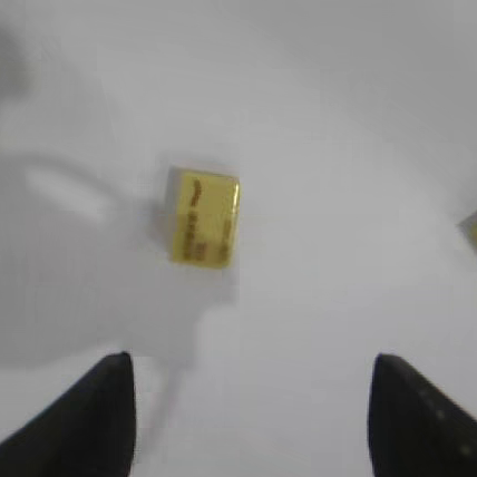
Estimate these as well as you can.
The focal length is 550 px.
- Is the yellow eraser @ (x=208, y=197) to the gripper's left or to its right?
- The lateral correction needed for the yellow eraser @ (x=208, y=197) is to the left.
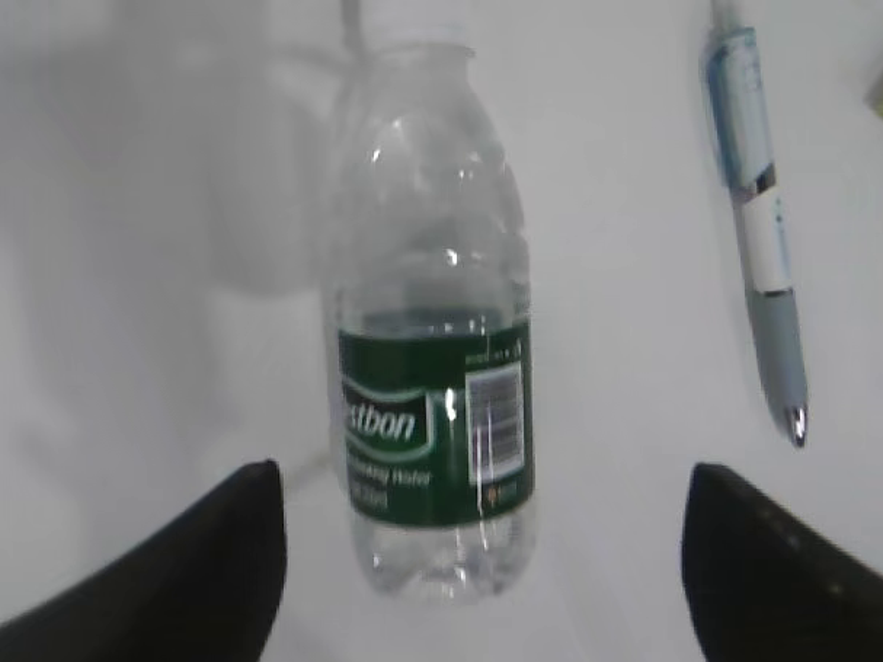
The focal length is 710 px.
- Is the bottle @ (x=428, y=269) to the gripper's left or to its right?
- The lateral correction needed for the bottle @ (x=428, y=269) is to the left.
